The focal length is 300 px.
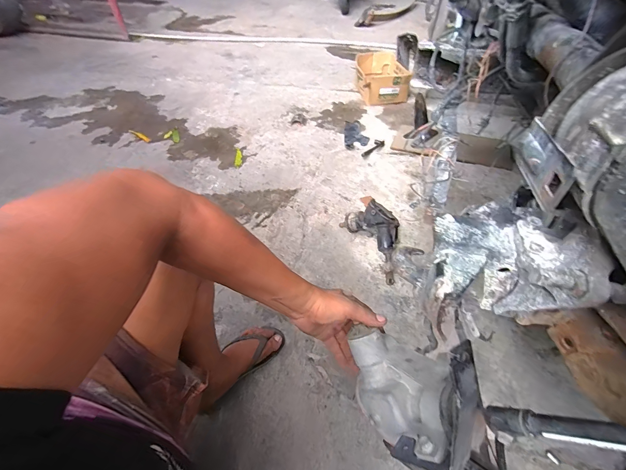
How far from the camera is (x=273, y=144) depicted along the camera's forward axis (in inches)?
58.32

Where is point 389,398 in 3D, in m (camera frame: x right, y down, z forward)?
(0.098, 0.208, 0.389)

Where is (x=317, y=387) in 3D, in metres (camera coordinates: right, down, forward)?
(0.012, 0.362, 0.724)

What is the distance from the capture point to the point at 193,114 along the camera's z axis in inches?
67.18

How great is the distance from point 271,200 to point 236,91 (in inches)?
42.77

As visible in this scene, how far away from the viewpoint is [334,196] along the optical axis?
44.85 inches

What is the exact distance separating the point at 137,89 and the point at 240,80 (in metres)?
0.646

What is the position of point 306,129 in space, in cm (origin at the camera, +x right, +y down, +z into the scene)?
(-3.7, -55.2, 157.9)

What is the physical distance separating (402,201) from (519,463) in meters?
0.775

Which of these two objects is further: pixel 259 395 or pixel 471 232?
pixel 259 395

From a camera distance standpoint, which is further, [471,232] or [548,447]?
[548,447]

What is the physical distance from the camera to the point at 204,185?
1.267 meters

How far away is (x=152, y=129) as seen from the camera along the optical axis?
5.104ft

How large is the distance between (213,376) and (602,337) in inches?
24.99

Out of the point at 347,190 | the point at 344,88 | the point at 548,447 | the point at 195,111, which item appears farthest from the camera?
the point at 344,88

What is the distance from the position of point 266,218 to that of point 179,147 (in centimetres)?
69.9

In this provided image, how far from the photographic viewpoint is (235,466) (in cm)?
63.2

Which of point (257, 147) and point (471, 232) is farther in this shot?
point (257, 147)

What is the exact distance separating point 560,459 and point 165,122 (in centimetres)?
195.8

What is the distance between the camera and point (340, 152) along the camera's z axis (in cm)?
135.0

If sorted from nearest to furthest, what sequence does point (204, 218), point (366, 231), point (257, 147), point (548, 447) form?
1. point (204, 218)
2. point (548, 447)
3. point (366, 231)
4. point (257, 147)

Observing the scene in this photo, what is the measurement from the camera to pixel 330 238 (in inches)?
39.42

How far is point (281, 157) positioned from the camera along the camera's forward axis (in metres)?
1.398
